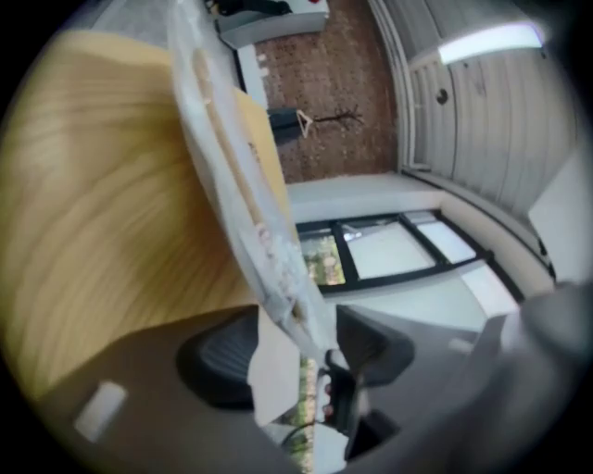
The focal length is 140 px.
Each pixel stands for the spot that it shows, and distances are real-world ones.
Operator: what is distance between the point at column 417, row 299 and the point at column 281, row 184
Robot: 1.14 metres
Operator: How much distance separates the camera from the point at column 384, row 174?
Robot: 2.23 metres
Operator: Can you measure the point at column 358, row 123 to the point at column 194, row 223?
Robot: 2.77 metres
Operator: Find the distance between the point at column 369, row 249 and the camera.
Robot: 1.36 metres
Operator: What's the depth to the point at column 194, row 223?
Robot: 0.10 metres
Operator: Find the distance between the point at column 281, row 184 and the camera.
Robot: 0.45 metres
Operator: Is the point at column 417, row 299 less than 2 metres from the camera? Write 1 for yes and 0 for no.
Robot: 1
